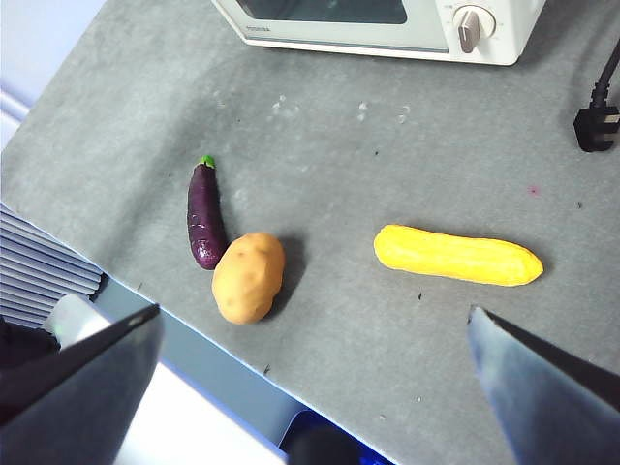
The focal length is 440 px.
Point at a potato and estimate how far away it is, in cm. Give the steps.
Location: (246, 285)
Edge pixels: (227, 319), (269, 235)
Apparent size = sqrt((269 - 227)^2 + (319 - 235)^2) = 94 px
Actual size ≈ 9.1 cm
Distance = focal length * actual size / apparent size = 440 * 9.1 / 94 = 42.6 cm
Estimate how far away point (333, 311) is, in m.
0.416
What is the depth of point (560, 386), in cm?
9.1
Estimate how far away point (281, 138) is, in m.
0.538
